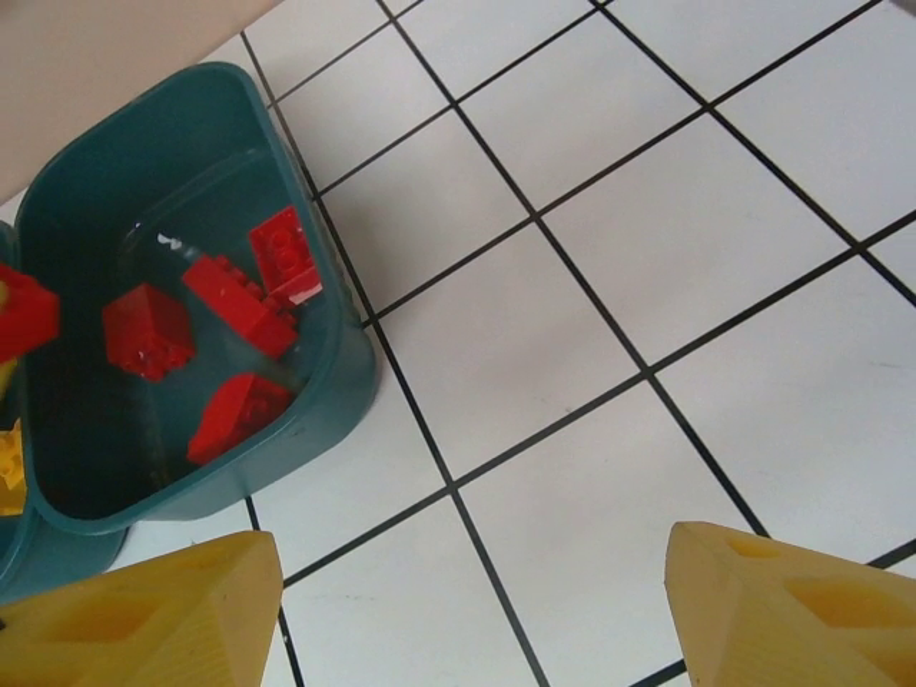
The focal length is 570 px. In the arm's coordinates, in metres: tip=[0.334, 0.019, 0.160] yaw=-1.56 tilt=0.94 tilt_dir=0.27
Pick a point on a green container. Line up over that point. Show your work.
Green container: at (189, 165)
Spot straight below the gripper: (597, 584)
Error right in the picture ~ -0.225 m
Error up in the picture ~ 0.255 m
Picture right, in the arm's axes = (cos(yaw), sin(yaw)) = (cos(-1.56), sin(-1.56)) = (0.011, -1.000)
Picture up, in the arm's axes = (-sin(yaw), cos(yaw)) = (1.000, 0.011)
Move = error right * picture right + error up * picture up = -0.225 * (0.011, -1.000) + 0.255 * (1.000, 0.011) = (0.253, 0.228) m
Goal = tip + move = (0.334, 0.019) + (0.253, 0.228) = (0.587, 0.247) m
Length of the move = sqrt(0.253**2 + 0.228**2) = 0.341 m
Already lined up (within 0.02 m)? 0.341 >= 0.02, so no
